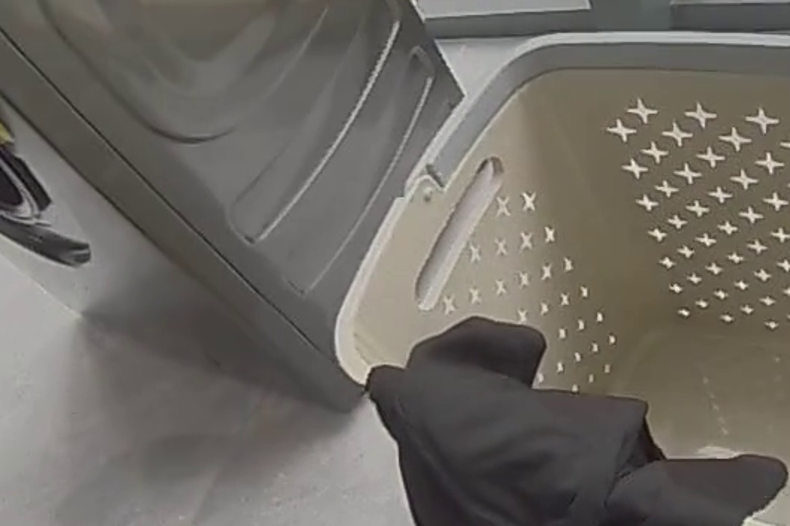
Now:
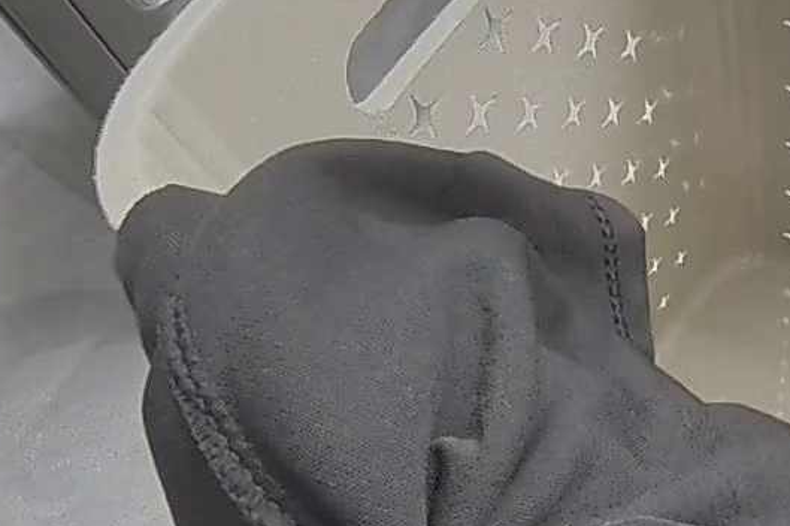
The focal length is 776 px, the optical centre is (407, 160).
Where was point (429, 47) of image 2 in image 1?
[448, 268]
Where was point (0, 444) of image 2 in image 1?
out of view
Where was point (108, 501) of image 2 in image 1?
out of view
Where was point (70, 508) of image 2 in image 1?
out of view
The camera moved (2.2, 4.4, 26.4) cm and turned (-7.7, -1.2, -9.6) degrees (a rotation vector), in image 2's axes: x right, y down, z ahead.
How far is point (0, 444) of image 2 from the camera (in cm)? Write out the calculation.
Same point in image 1: out of view, so can't triangulate
Depth by eye ~ 59.0 cm
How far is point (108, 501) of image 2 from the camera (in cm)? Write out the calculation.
Same point in image 1: out of view, so can't triangulate
Depth by eye ~ 52.1 cm
